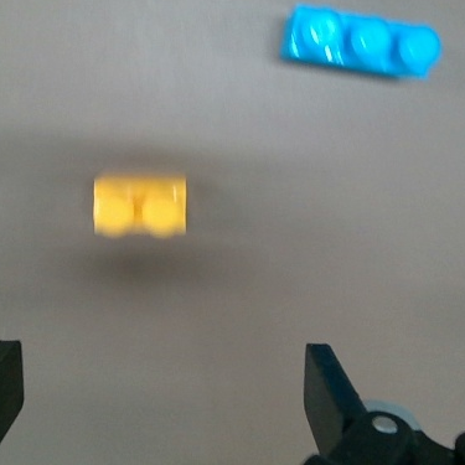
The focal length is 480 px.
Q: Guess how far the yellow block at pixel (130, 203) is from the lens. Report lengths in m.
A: 0.32 m, roughly.
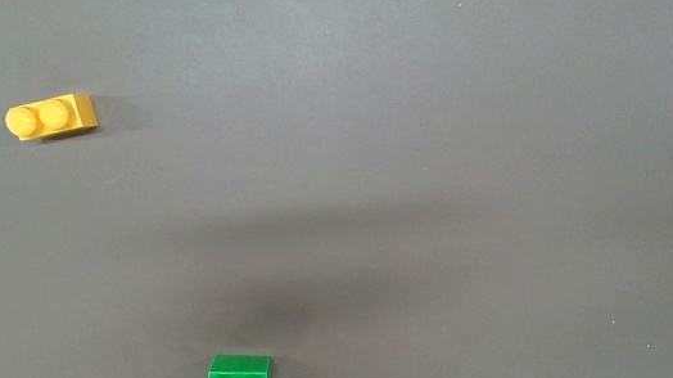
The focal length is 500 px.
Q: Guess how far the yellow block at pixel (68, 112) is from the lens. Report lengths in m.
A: 0.46 m, roughly.
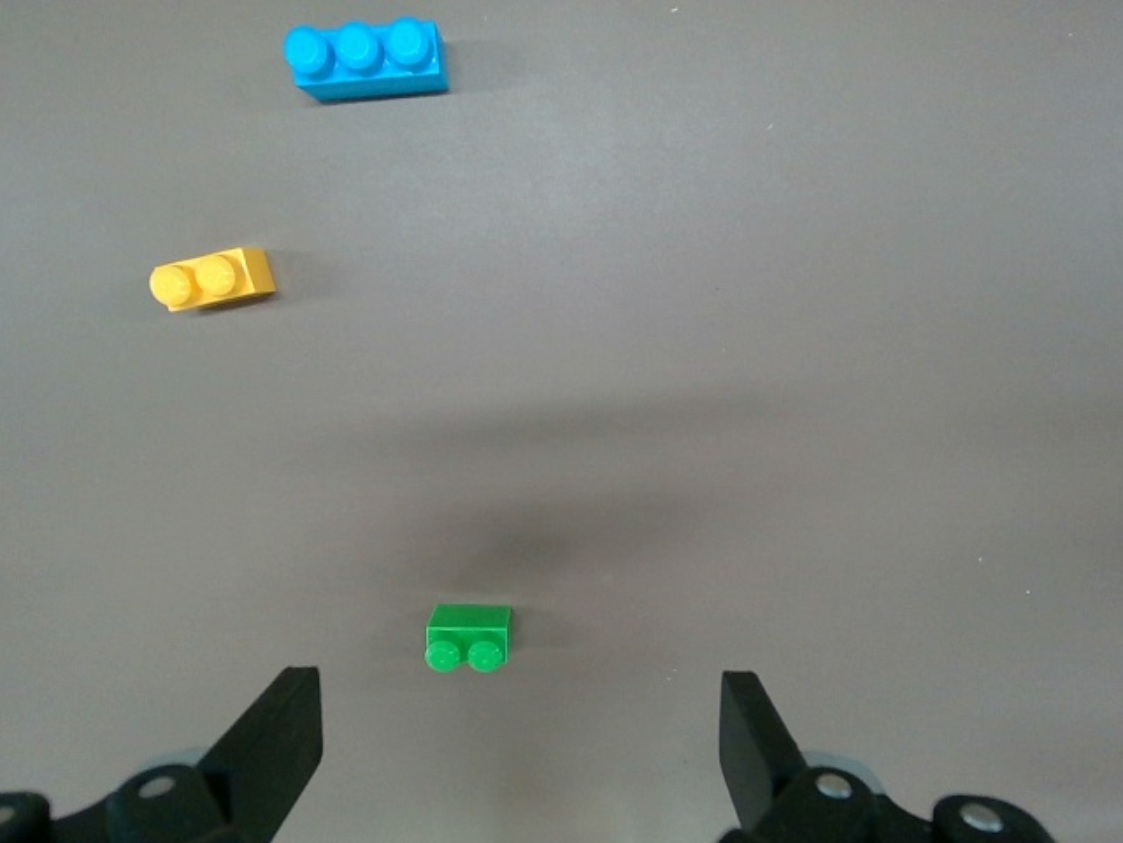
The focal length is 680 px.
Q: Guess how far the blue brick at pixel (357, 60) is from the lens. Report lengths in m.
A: 0.42 m, roughly.
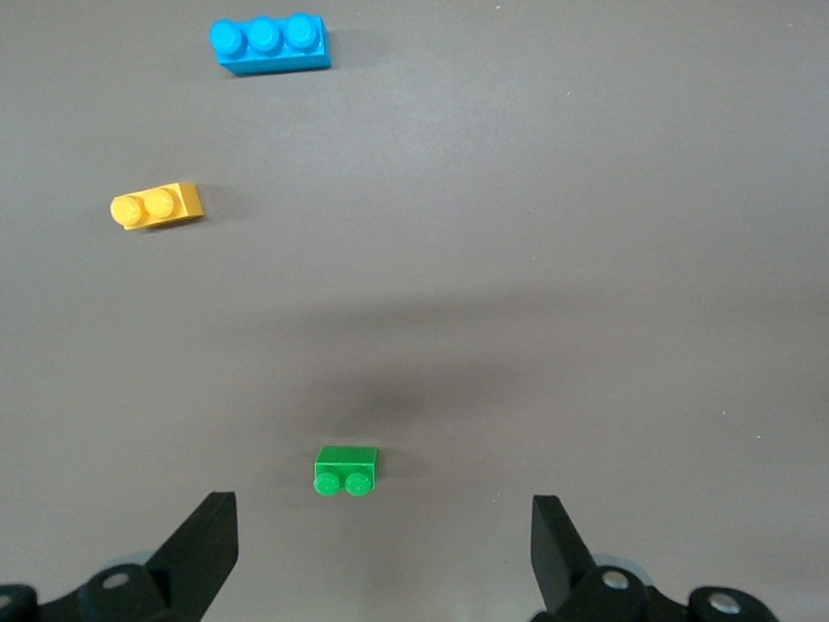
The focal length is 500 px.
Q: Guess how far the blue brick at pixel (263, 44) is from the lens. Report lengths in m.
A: 0.42 m, roughly.
